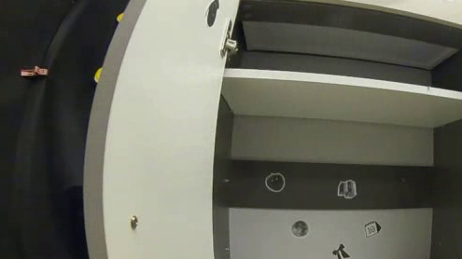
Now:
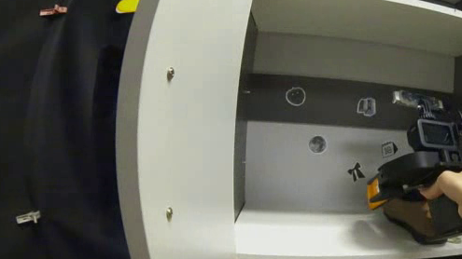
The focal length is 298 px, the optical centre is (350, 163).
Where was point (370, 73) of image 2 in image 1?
[347, 153]
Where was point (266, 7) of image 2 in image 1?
[237, 93]
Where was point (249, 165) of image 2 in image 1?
[233, 252]
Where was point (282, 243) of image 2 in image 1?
out of view
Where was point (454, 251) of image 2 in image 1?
out of view
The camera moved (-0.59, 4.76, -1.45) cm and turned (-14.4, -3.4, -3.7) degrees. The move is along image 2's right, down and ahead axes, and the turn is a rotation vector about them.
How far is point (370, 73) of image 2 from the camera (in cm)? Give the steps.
In image 1: (347, 153)
Lens distortion: too large to triangulate
Depth by eye ≈ 68.6 cm
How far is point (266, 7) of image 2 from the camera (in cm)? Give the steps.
In image 1: (237, 93)
Lens distortion: too large to triangulate
Depth by eye ≈ 46.8 cm
